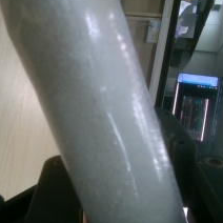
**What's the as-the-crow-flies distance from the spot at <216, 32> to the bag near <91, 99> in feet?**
12.3

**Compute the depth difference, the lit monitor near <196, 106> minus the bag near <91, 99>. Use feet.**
9.6

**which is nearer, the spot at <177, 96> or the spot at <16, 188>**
spot at <16, 188>

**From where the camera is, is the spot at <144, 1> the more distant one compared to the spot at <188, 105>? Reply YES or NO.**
NO

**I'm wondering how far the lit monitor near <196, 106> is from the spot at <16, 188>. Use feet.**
9.6

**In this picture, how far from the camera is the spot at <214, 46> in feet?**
10.9

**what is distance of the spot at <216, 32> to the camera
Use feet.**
10.8

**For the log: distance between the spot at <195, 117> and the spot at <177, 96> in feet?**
1.2

